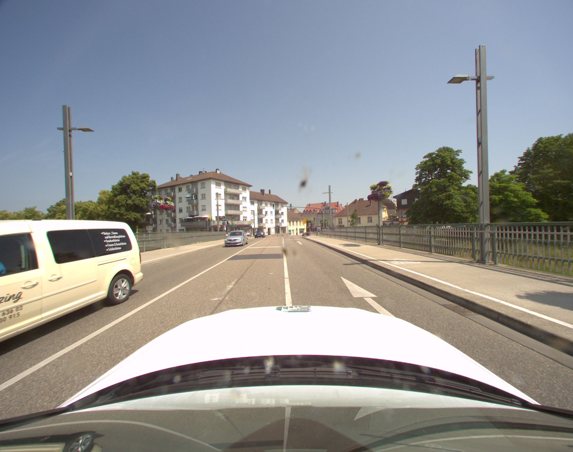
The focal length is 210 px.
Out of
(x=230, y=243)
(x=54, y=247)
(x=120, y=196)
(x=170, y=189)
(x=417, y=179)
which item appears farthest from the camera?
(x=170, y=189)

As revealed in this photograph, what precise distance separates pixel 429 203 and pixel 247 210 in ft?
150

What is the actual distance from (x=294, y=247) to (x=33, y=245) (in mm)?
12979

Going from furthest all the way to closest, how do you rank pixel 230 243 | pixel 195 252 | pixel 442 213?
pixel 442 213 → pixel 230 243 → pixel 195 252

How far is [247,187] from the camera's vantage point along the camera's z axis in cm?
6335

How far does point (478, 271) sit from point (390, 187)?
8.61m

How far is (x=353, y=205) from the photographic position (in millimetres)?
73923

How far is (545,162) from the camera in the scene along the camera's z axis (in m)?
32.6

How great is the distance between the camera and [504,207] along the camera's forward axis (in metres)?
30.5

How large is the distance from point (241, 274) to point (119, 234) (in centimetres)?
344

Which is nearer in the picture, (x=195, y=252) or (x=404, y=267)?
(x=404, y=267)

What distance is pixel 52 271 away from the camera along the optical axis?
10.7ft

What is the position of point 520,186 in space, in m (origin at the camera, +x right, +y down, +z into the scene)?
(32.20, -5.34, 30.06)

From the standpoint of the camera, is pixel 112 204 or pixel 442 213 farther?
pixel 112 204

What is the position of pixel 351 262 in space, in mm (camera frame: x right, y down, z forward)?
(2574, 1586, 8985)

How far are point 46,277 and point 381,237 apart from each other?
1486 cm

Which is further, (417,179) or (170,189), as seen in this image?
(170,189)

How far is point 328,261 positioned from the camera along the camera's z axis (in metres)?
9.44

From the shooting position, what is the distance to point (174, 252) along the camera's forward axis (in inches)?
563

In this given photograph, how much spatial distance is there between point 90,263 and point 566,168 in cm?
4983

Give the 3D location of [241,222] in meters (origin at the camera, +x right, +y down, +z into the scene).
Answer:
(-13.40, -0.56, 59.17)

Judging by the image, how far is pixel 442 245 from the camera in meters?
8.89

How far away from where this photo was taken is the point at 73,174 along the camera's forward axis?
382 inches
